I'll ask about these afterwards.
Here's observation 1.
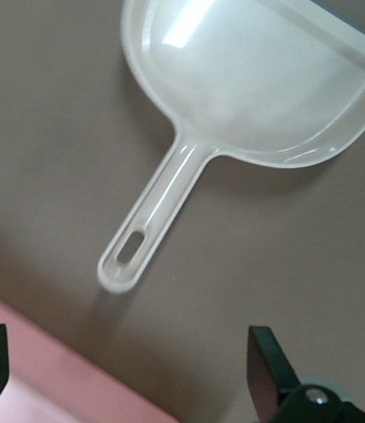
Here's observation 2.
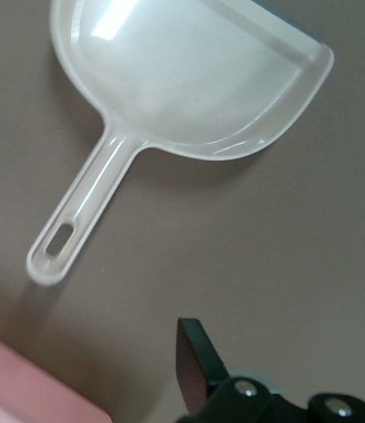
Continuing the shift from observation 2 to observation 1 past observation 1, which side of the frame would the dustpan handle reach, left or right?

right

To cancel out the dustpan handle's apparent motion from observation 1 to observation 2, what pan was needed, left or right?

left

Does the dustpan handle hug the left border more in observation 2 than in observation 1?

yes

